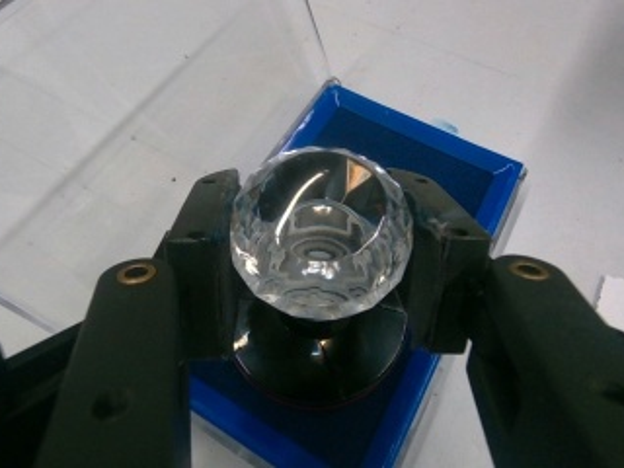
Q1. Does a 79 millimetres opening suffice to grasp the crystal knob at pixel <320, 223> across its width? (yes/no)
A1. Yes.

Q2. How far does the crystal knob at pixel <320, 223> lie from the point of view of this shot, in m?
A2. 0.087 metres.

